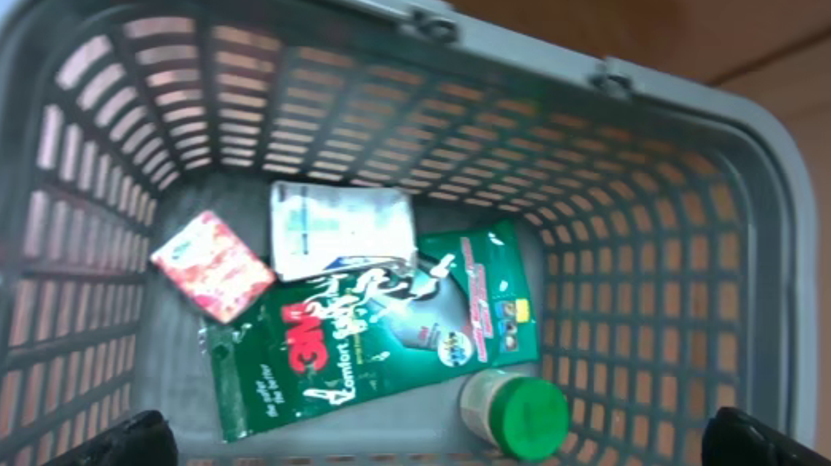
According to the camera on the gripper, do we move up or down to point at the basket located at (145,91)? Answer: up
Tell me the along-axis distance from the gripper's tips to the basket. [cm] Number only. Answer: 20.8
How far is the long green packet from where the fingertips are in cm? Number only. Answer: 35.9
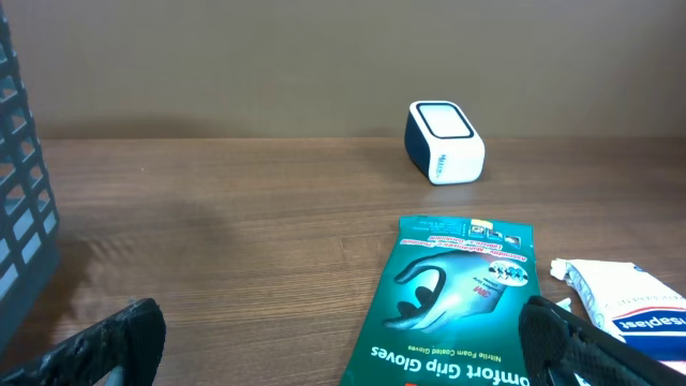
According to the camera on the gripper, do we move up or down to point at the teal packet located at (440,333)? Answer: down
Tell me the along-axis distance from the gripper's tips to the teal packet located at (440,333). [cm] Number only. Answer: 12.1
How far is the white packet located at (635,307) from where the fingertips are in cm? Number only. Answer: 30.5
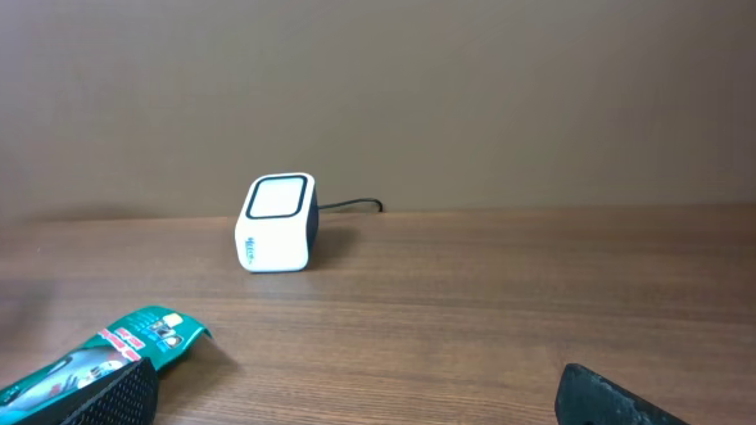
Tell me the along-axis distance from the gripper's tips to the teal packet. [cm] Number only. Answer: 22.4
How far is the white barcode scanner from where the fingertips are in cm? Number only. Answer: 41.5
